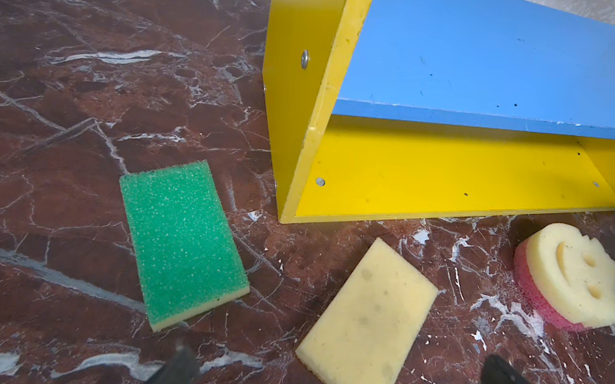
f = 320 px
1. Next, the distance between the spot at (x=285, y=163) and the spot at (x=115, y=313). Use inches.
roughly 6.2 inches
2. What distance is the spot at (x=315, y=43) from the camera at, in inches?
roughly 7.3 inches
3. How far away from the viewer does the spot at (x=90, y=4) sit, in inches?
roughly 15.6 inches
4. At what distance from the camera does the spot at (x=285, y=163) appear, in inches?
roughly 10.5 inches
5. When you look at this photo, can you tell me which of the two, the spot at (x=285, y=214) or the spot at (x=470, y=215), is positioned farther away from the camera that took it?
the spot at (x=470, y=215)
